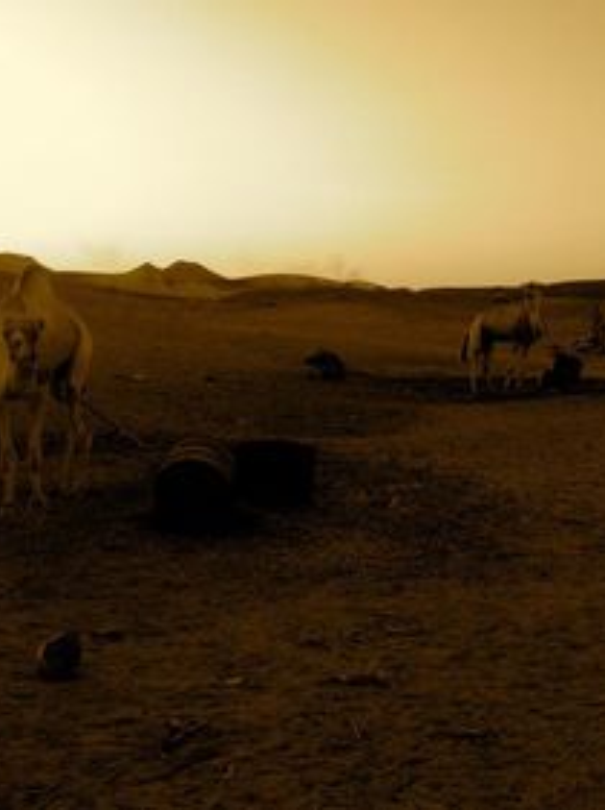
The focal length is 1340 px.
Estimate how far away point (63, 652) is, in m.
8.363
